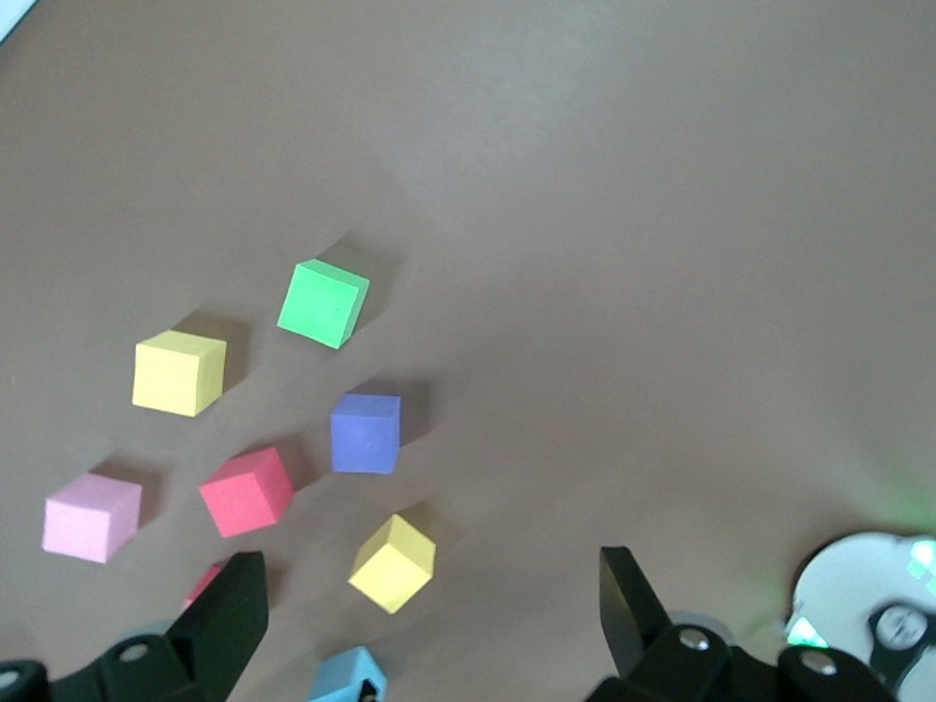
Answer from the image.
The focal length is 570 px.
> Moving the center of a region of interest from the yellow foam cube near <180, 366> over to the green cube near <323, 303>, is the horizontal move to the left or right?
Right.
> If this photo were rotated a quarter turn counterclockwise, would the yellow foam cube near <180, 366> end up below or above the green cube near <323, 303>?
Below.
